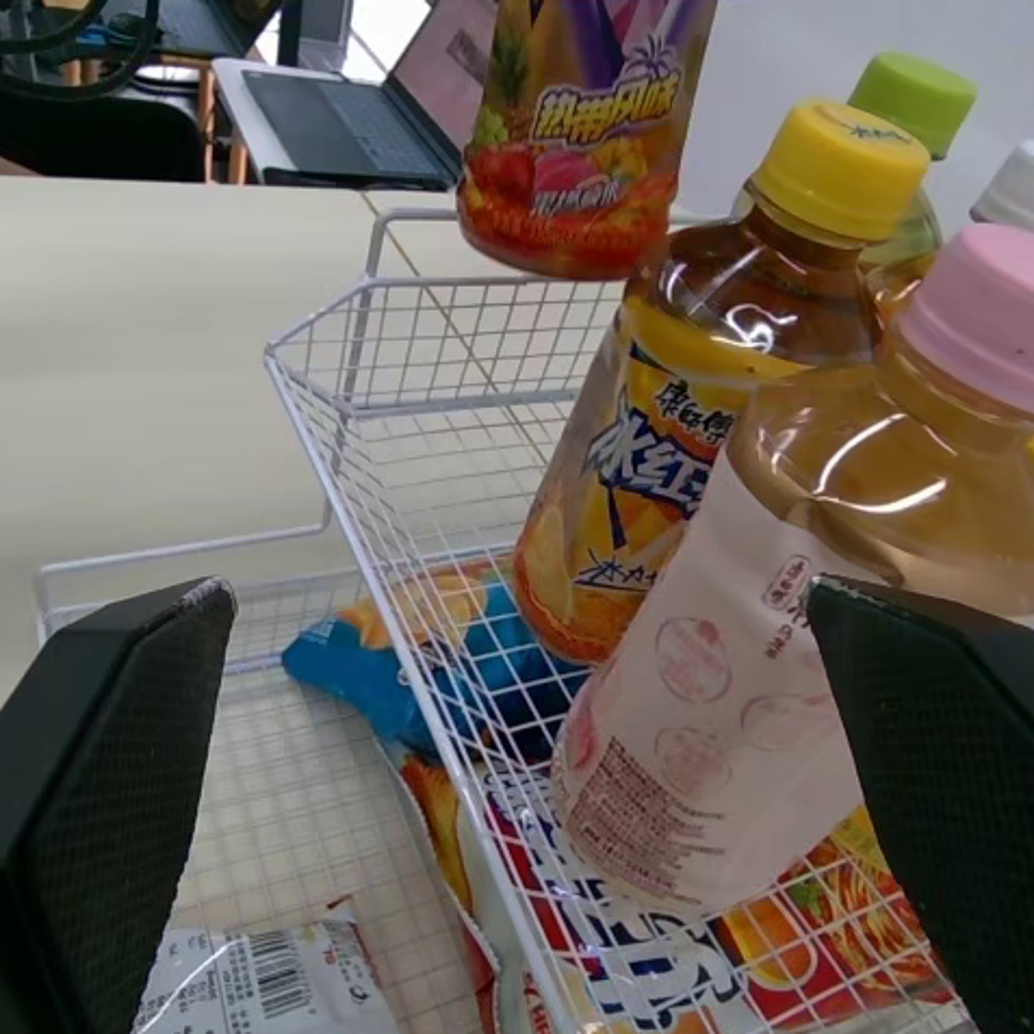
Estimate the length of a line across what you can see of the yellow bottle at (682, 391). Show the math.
Physical size ≈ 16.0 cm
Endpoints: (514, 582), (907, 136)
Apparent size = √((907 - 514)² + (582 - 136)²) = 594 px
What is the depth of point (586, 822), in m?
0.221
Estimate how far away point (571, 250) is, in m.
0.247
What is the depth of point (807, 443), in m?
0.144
